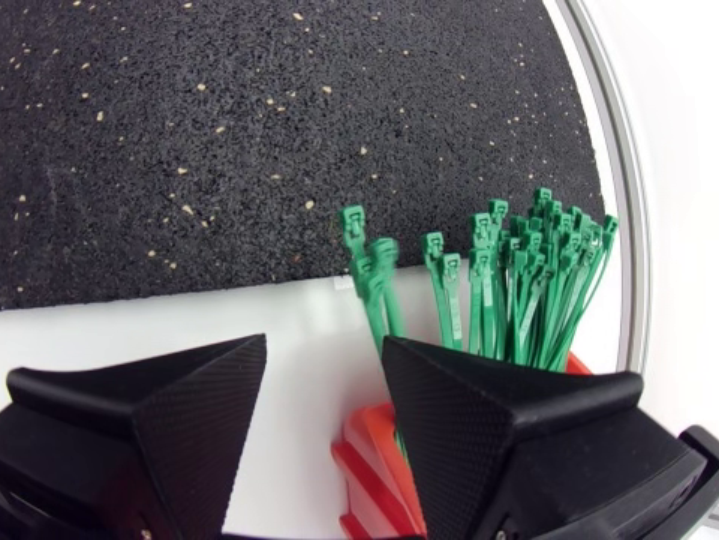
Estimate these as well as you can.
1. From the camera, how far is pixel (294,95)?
0.174 meters
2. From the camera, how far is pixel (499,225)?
0.150 meters
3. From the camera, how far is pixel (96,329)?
0.142 meters
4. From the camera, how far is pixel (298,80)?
0.174 meters
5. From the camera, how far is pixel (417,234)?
0.207 meters
